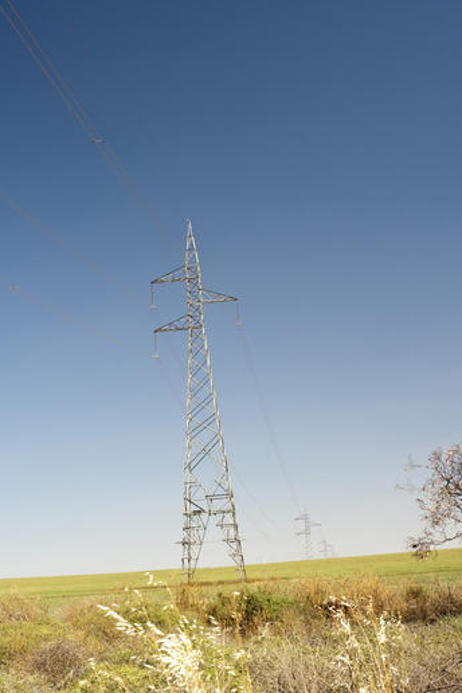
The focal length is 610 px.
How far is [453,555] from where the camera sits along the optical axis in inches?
2748

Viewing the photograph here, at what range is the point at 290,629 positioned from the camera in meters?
17.8

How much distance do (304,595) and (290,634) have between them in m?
6.29

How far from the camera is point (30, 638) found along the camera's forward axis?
15695mm

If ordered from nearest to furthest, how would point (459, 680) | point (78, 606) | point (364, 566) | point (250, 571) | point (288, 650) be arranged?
point (459, 680) → point (288, 650) → point (78, 606) → point (364, 566) → point (250, 571)

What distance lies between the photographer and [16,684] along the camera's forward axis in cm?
1043

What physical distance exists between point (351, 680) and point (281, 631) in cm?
1144

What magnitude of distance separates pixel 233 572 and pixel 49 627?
5722 cm

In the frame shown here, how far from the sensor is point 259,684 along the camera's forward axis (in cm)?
808

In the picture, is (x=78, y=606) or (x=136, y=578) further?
(x=136, y=578)

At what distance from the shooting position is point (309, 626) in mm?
18800

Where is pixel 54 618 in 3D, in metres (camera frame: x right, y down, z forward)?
(-6.10, 9.38, 21.29)

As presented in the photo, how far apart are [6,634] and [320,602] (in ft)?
31.9

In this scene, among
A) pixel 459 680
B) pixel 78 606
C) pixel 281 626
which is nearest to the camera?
pixel 459 680

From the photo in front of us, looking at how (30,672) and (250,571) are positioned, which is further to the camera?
(250,571)

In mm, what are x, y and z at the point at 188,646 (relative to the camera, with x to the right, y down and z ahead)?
(-260, 1836, 3791)

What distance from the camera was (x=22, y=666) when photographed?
44.3 ft

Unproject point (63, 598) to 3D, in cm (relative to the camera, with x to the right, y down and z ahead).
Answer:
(-1257, 1890, 4628)

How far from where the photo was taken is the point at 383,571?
163 ft

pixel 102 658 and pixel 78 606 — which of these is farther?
pixel 78 606

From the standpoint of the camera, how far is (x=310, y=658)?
8.93m

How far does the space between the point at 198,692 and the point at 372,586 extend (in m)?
19.3

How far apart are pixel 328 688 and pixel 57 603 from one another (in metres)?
36.3
